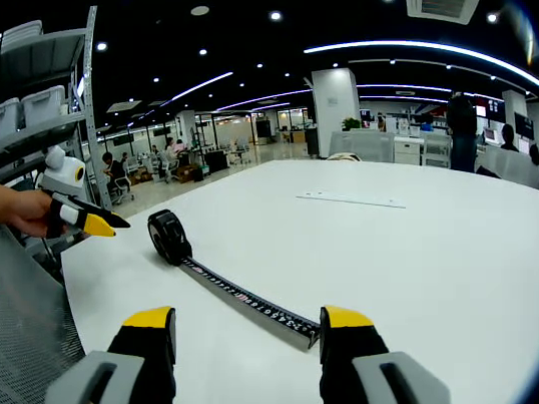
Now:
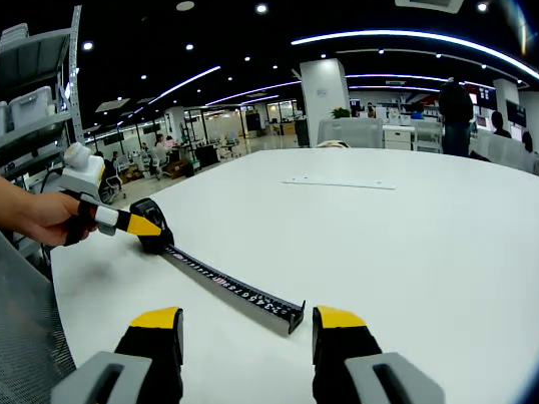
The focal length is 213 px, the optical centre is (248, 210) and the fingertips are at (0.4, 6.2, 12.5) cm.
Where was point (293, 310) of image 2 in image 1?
[313, 327]
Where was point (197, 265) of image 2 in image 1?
[218, 280]
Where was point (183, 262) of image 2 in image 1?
[204, 276]
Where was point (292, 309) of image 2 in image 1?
[311, 326]
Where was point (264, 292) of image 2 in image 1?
[286, 309]
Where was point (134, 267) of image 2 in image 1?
[152, 277]
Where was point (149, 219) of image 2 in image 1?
[169, 231]
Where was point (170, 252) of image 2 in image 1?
[189, 264]
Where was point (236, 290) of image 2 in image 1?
[258, 306]
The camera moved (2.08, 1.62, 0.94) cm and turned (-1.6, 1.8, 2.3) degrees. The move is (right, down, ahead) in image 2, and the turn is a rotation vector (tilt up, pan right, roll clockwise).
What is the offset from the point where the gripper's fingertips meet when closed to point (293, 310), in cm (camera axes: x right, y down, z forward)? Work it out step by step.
Same point in image 1: (313, 327)
Lens distortion: too large to triangulate
Depth by eye ≈ 17.0 cm
Right of the camera ≈ 3.9 cm
Down from the camera ≈ 8.8 cm
Offset = (right, down, depth) - fingertips = (3.9, 8.8, 17.0) - (0.4, 6.2, 12.5) = (3.5, 2.6, 4.5) cm
Between the fingers? no
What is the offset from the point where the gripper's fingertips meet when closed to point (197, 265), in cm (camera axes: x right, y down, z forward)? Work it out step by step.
Same point in image 1: (218, 280)
Lens distortion: small
Without the rotation = (218, 280) rotated by (1.6, -1.8, -2.3) degrees = (214, 275)
Disparity in x = 214 - 197 = 17 px
Pixels from centre = 214 - 248 = -34 px
Depth = (focal length × move right - pixels from centre × move ahead) / disparity = (213 × 2.08 - (-34) × 0.94) / 17 = (443.04 - (-31.96)) / 17 = 475 / 17 = 27.9 cm
Right of the camera ≈ -7.0 cm
Down from the camera ≈ 7.5 cm
Offset = (right, down, depth) - fingertips = (-7.0, 7.5, 27.9) - (0.4, 6.2, 12.5) = (-7.4, 1.3, 15.4) cm
Between the fingers? no
